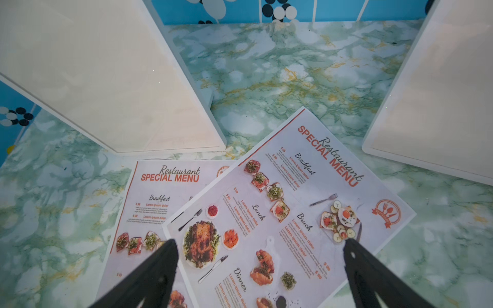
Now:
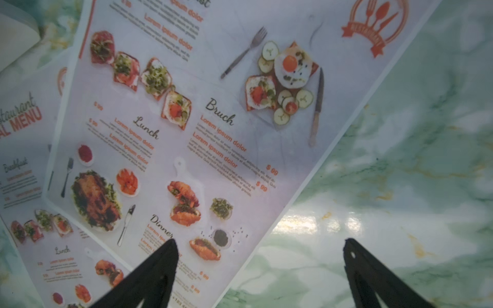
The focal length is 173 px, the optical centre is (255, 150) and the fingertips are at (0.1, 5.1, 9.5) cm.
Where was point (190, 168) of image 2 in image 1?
[276, 245]
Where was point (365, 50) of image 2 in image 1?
[382, 223]
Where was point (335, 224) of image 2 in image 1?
out of view
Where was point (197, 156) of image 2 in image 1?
[283, 240]
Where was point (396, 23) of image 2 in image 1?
[396, 217]
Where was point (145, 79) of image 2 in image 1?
[268, 189]
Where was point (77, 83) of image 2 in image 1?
[230, 175]
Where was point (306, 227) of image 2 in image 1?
out of view
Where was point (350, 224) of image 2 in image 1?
out of view
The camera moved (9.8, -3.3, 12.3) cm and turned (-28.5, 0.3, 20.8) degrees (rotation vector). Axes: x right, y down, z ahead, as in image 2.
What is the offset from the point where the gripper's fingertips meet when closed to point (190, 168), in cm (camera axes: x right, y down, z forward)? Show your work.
Same point in image 1: (276, 245)
Lens distortion: small
Corrected for the turn = (276, 245) rotated by (28.5, -0.3, -20.8) degrees = (287, 141)
Shift in x = 287 − 190 = 97 px
Pixels from centre = 287 − 255 = 32 px
Depth = (focal length × move right − pixels from centre × move ahead) / shift = (173 × 9.8 − 32 × 12.3) / 97 = (1695.4 − 393.6) / 97 = 1301.8 / 97 = 13.4 cm
Right of the camera ≈ -5.2 cm
Down from the camera ≈ 1.3 cm
Offset = (right, down, depth) − fingertips = (-5.2, 1.3, 13.4) − (0.1, 5.1, 9.5) = (-5.3, -3.8, 3.9) cm
Between the fingers? no
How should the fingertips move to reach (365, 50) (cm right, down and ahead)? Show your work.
Same point in image 1: (382, 223)
Lens distortion: small, but non-square pixels can throw off triangulation
Estimated depth ≈ 10.1 cm
Right of the camera ≈ 6.4 cm
Down from the camera ≈ -5.5 cm
Offset = (right, down, depth) − fingertips = (6.4, -5.5, 10.1) − (0.1, 5.1, 9.5) = (6.3, -10.6, 0.6) cm
Between the fingers? no
